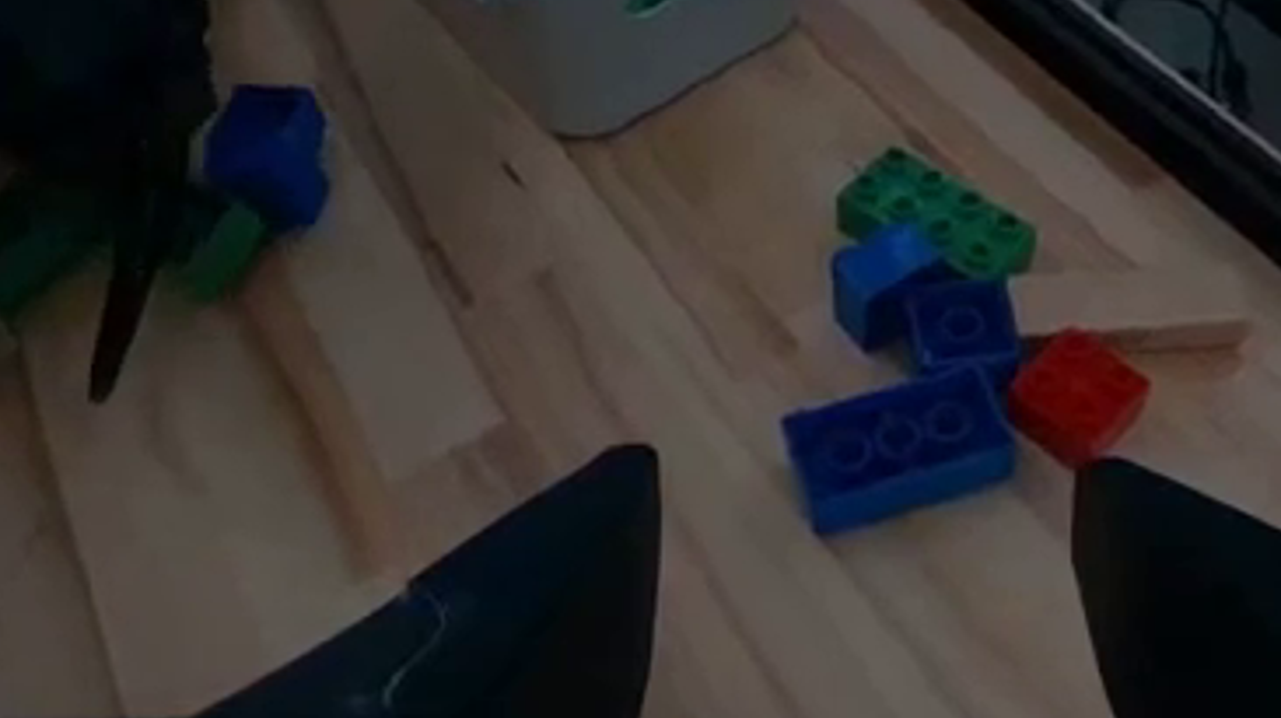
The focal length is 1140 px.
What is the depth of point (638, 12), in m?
0.416
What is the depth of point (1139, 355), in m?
0.376
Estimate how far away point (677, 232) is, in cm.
42.2
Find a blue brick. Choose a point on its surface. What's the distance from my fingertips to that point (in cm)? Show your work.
Where the fingertips would meet: at (881, 492), depth ≈ 10.9 cm
Blue brick: at (897, 450), depth ≈ 34.3 cm
Ahead = object depth - fingertip depth = 34.3 - 10.9 = 23.4 cm
Right of the fingertips ≈ 2.7 cm
Down from the fingertips ≈ 2.7 cm
Total distance = sqrt(ahead^2 + right^2 + down^2) = sqrt(23.4^2 + 2.7^2 + 2.7^2) = 23.7 cm
